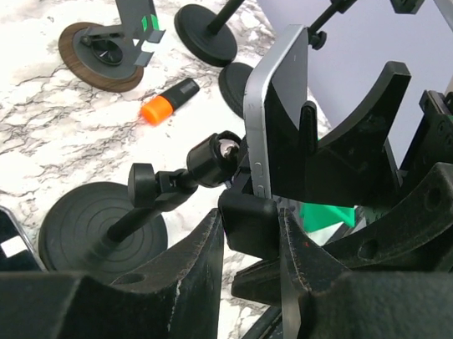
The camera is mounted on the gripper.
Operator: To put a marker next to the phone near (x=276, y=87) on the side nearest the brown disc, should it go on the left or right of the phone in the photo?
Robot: left
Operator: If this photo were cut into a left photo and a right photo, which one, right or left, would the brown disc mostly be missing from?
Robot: right
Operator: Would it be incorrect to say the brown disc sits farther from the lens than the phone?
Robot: no
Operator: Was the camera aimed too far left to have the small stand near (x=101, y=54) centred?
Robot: no
